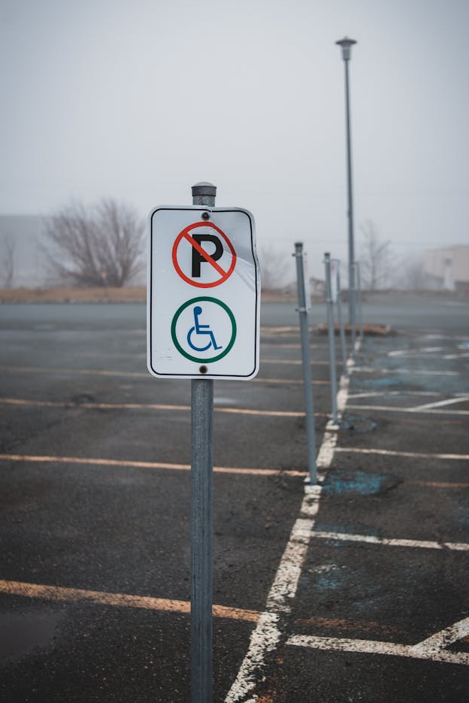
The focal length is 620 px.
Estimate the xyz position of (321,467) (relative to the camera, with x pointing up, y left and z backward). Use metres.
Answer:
(-1.13, -0.85, -6.05)

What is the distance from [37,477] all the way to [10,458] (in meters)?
0.76

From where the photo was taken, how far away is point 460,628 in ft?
10.6

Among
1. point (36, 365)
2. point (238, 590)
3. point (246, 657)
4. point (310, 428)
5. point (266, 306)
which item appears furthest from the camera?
point (266, 306)

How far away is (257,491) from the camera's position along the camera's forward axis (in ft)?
17.7

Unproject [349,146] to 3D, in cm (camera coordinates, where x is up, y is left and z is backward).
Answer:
(590, -331, -1789)

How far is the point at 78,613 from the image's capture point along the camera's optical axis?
347 cm

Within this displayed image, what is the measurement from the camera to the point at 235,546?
430 centimetres

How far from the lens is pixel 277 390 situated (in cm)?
1020

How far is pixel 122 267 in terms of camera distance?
49.6 metres

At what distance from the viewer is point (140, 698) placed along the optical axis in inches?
108

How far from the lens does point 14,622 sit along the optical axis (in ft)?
11.1

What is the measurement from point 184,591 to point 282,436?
3690 millimetres

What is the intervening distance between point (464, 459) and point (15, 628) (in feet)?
15.3

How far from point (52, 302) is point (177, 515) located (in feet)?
109

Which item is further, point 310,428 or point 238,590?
point 310,428

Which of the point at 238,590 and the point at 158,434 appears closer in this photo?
the point at 238,590

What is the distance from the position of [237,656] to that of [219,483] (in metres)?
2.58

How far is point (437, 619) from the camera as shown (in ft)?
11.0

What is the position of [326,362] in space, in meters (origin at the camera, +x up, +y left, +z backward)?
(-0.22, -1.96, -13.15)

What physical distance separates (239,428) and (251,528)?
3.11m

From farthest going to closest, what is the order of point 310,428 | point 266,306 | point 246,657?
point 266,306, point 310,428, point 246,657

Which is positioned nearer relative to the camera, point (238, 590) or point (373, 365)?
point (238, 590)
